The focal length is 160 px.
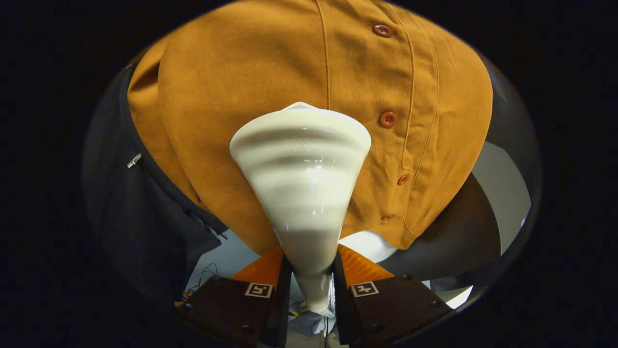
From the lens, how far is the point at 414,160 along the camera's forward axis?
121 mm

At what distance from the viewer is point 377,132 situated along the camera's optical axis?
0.101 meters

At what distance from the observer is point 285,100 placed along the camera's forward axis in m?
0.084

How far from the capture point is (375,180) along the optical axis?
125 mm

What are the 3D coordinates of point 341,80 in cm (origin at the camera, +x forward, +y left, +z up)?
(7.7, -1.7, 6.9)

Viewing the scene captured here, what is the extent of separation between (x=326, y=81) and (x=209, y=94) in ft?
0.252

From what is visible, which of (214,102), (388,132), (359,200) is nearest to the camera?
(214,102)

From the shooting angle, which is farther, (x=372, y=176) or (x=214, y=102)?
(x=372, y=176)

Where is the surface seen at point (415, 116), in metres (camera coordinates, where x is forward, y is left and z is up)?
(0.094, -0.080, 0.056)

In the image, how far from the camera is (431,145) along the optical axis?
0.370 feet

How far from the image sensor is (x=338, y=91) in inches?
3.20

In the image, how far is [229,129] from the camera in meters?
0.091

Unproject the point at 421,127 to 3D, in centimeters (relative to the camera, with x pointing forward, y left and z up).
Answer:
(10.0, -8.9, 4.9)

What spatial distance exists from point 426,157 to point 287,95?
13.3cm

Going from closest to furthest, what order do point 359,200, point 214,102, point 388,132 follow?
point 214,102, point 388,132, point 359,200

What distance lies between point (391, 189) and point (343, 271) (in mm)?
89

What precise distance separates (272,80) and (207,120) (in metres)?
0.053

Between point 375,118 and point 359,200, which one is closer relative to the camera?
point 375,118

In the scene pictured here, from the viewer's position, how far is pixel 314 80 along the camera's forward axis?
77mm

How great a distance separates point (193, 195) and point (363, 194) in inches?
6.44

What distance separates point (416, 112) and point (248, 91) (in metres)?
0.120

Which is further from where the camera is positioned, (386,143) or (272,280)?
(386,143)

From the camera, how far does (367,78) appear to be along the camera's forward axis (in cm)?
7.6
